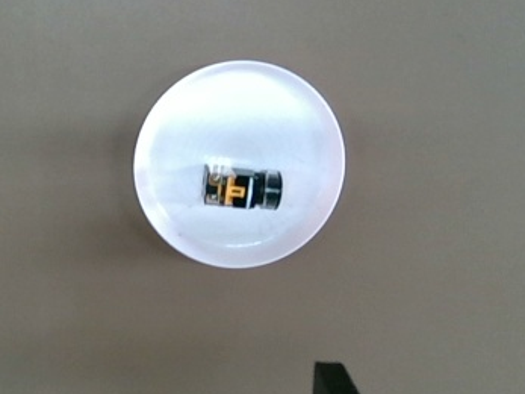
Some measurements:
1. how far in front of the tool tip is the plate at (233, 118), along the approach
Measure in meters.
Along the gripper's pointing direction, the plate at (233, 118) lies ahead of the fingertips by 0.357 m.
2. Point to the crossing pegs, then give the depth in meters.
I don't see any crossing pegs in this image.
